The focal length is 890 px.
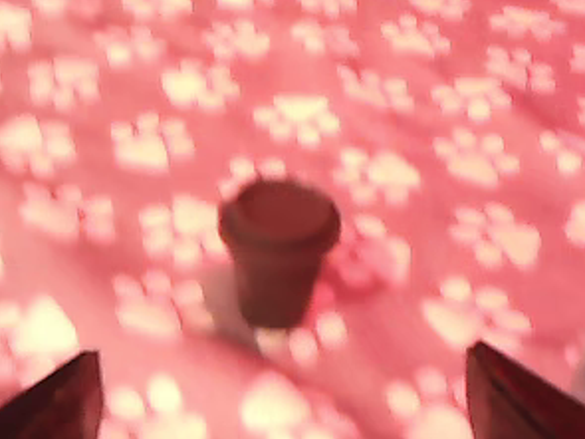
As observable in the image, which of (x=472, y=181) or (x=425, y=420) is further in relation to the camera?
(x=472, y=181)

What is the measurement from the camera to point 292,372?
26.8cm

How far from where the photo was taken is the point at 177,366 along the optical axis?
26.4 cm

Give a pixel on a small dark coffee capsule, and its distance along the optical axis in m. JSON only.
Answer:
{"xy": [278, 255], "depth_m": 0.249}

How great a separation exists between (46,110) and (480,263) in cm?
18.3

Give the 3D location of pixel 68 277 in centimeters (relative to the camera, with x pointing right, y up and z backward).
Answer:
(-7.3, -1.9, -28.8)

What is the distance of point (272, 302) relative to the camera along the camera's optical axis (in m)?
0.267

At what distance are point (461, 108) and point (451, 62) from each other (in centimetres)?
3.7

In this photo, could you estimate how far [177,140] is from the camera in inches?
13.86

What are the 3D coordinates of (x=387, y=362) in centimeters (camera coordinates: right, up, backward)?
(2.9, -4.3, -27.5)

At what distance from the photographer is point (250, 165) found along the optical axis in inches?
13.51

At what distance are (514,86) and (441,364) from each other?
16.8 cm

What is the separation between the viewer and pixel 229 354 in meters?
0.269

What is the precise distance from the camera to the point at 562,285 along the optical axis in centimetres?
30.7

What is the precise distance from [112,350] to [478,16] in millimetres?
270

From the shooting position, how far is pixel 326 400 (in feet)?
0.851

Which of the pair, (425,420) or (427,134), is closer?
(425,420)
